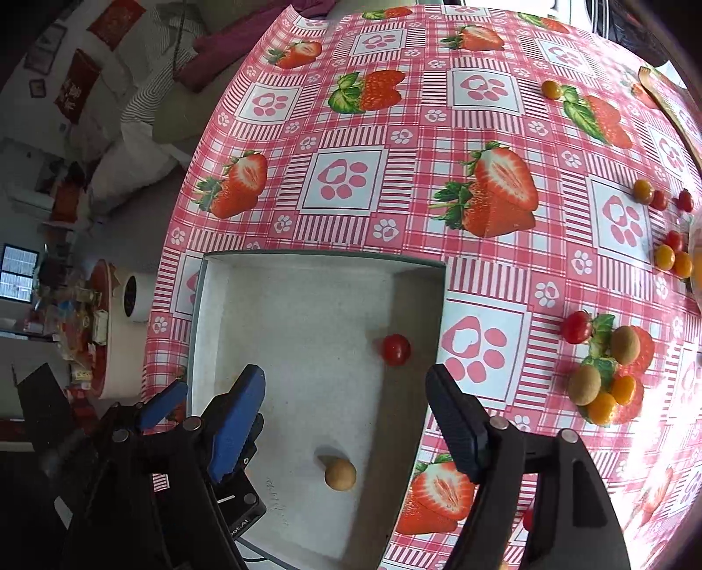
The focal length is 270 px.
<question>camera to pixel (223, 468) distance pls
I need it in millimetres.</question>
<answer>67 millimetres</answer>
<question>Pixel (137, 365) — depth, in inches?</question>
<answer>38.2 inches</answer>
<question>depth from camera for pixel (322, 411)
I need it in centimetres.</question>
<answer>19.5 centimetres</answer>
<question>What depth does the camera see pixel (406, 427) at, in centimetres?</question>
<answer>17.1 centimetres</answer>
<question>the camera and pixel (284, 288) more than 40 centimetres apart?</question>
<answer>No</answer>
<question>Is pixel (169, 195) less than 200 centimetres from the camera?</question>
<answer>Yes</answer>
